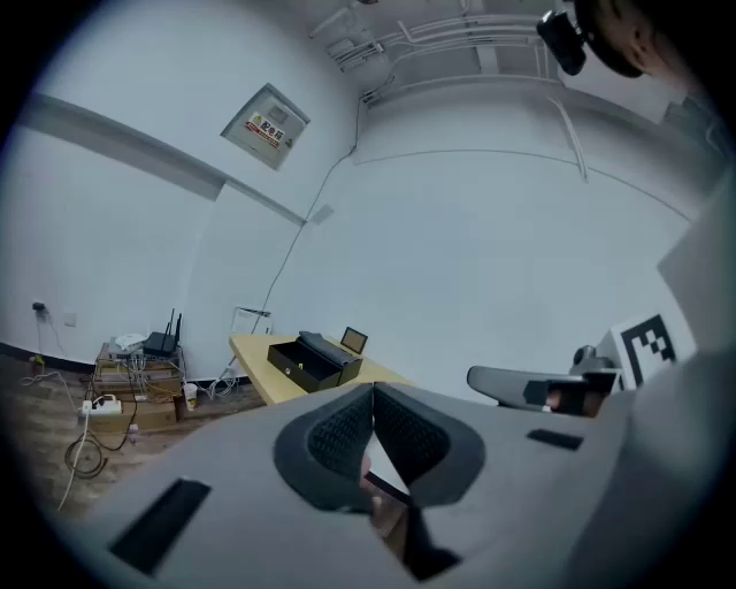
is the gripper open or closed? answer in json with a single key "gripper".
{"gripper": "closed"}

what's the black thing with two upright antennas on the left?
it looks like a wifi router.

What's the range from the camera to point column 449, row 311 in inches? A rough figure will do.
30

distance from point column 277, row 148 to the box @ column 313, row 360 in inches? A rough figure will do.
56

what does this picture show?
a fisheye view past a gripper's dark fingertips of a white-walled room with a light wooden table holding an open black box, plus a router and a tangle of cables over on the left.

